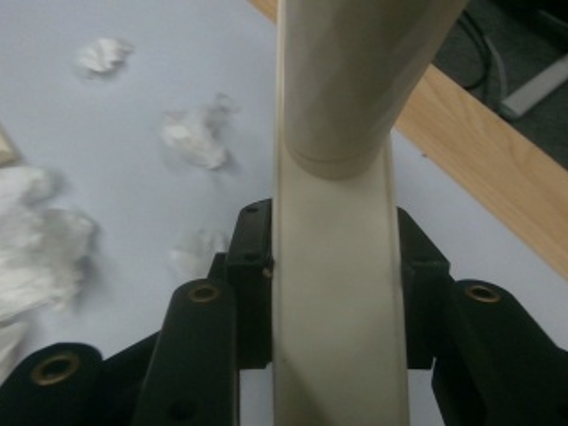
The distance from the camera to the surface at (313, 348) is 8 cm.
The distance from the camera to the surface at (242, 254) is 8 cm.
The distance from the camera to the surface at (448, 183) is 23 cm.
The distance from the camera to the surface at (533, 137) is 116 cm.
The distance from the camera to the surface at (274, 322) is 8 cm.
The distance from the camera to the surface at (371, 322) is 8 cm.
